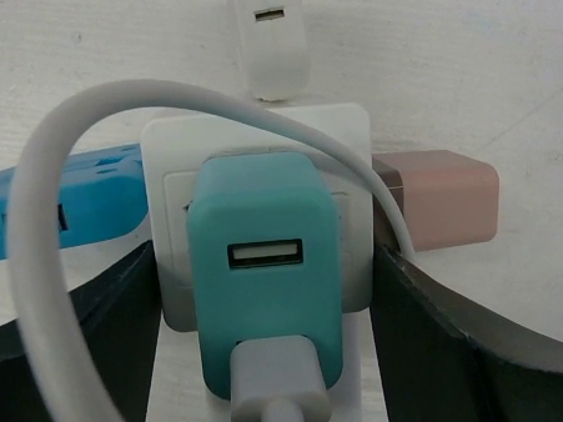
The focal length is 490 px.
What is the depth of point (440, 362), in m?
0.083
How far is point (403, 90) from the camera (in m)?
0.205
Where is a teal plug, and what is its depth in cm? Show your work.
Position in the image: (264, 230)
Edges: (194, 280), (340, 266)
Span in the image = √((340 - 194)² + (280 - 266)²) = 147 px
Actual span ≈ 3.3 cm
Depth = focal length · actual span / span in the image = 490 · 3.3 / 147 = 11.0 cm
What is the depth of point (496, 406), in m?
0.062
